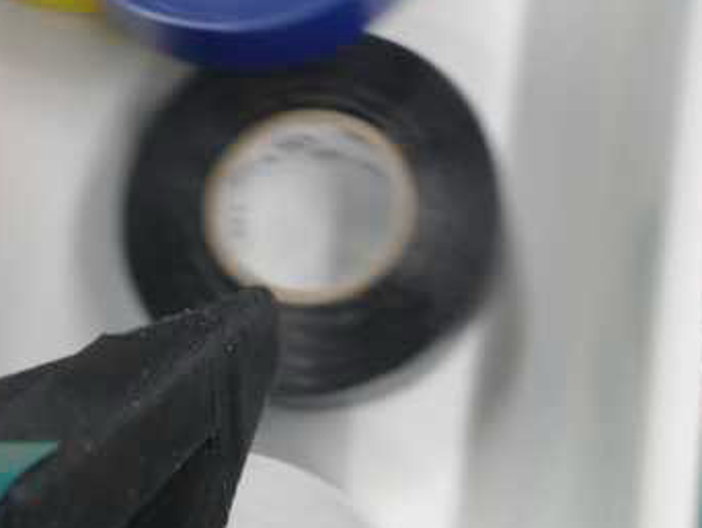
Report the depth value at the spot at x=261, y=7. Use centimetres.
22.9 centimetres.
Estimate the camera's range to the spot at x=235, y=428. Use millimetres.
153 millimetres.
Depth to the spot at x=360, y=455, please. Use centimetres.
24.5 centimetres.
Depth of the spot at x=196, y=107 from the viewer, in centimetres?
24.5 centimetres.
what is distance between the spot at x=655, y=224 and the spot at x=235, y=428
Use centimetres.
9.1 centimetres.
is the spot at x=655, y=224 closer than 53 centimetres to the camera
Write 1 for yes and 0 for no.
1
